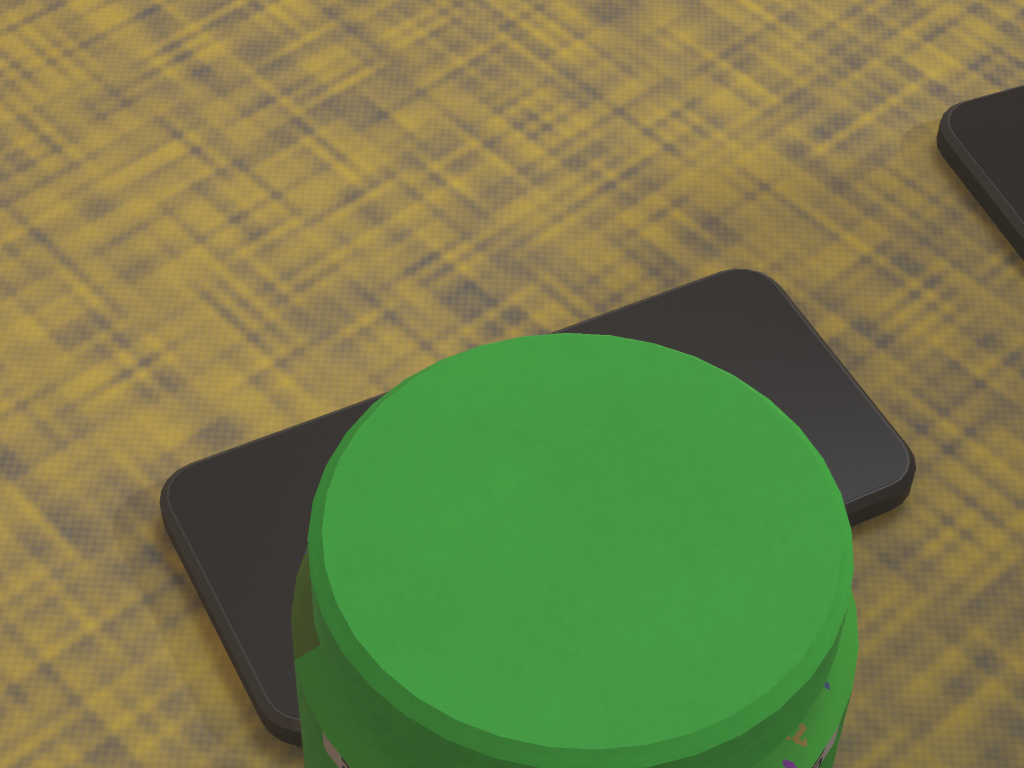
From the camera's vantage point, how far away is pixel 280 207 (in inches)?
19.41

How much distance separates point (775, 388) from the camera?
17.70 inches

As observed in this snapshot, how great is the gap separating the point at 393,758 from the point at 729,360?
18.6 cm

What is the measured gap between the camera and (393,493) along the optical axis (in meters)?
0.296

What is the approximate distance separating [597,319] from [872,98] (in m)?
0.107

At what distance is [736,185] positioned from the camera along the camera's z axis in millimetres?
501

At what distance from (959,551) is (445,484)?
0.169 meters

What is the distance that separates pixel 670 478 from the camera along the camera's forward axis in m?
0.299

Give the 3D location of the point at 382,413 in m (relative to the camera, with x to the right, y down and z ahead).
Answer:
(-0.018, 0.004, 0.305)

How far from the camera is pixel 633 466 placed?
30.0 centimetres

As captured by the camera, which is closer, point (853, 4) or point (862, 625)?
point (862, 625)

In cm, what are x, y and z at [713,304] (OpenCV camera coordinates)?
(4.3, -1.7, 46.5)

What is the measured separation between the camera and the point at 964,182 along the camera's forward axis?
0.500 metres

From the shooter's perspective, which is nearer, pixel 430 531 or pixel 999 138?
pixel 430 531

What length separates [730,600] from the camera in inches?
11.23

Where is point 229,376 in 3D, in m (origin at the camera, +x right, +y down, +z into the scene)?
(-0.060, -0.002, 0.459)

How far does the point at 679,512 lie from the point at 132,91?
0.265 m

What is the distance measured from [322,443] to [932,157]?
0.168 m

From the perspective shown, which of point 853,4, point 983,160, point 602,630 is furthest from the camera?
point 853,4

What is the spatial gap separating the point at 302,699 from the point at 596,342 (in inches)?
2.61

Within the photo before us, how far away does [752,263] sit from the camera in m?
0.485

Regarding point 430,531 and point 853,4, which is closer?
point 430,531

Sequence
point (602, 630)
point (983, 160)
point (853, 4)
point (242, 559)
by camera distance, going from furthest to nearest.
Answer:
point (853, 4) → point (983, 160) → point (242, 559) → point (602, 630)
